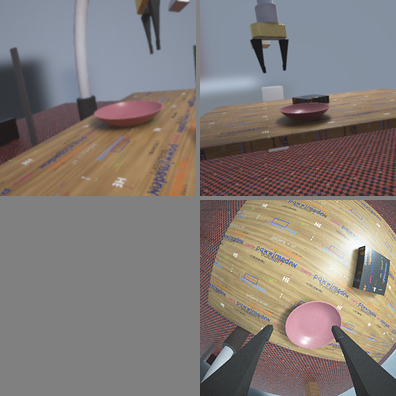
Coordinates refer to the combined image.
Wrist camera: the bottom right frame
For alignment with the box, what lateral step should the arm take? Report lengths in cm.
right 20.7
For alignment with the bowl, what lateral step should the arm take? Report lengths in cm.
right 3.2
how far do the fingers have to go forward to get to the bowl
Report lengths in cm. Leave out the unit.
16.0
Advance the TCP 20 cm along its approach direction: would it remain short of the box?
no
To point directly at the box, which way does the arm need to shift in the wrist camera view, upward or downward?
up
